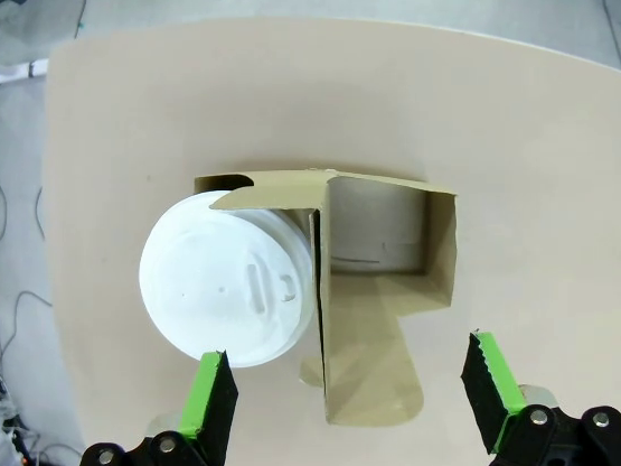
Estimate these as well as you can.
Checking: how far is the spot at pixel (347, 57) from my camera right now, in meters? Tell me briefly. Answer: The range from the camera to the spot at pixel (347, 57) is 0.337 m.
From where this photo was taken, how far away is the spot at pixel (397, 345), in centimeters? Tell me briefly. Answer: Seen from the camera, the spot at pixel (397, 345) lies at a depth of 21.9 cm.
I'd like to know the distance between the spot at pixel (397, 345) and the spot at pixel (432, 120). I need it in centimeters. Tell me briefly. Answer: The spot at pixel (397, 345) and the spot at pixel (432, 120) are 21.3 cm apart.
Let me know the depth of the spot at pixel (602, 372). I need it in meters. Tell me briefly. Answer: The depth of the spot at pixel (602, 372) is 0.368 m.
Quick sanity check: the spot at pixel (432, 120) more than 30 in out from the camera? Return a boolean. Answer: false
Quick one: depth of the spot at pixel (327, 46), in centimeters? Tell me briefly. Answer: In camera coordinates, the spot at pixel (327, 46) has a depth of 33.6 cm.
